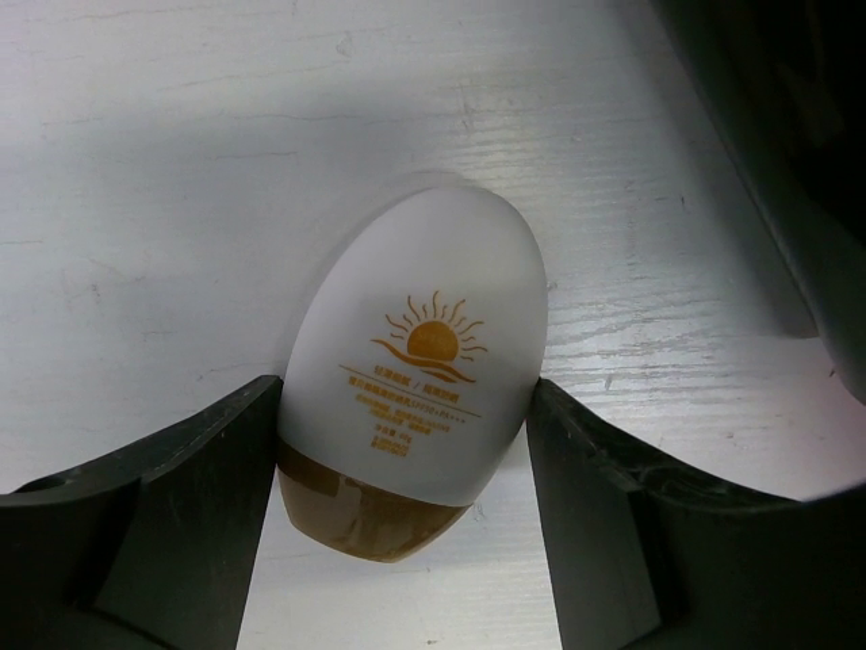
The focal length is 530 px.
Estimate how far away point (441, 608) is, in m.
0.172
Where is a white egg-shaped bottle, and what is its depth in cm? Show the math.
Pixel: (426, 327)
Endpoints: (350, 552), (474, 190)
Size in the image = sqrt((474 - 350)^2 + (552 - 190)^2) = 383 px
Physical size ≈ 9.7 cm
Depth = focal length * physical size / size in the image = 530 * 9.7 / 383 = 13.4 cm
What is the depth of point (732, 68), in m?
0.103
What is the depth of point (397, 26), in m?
0.127
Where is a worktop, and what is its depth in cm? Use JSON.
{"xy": [164, 203], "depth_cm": 13.7}
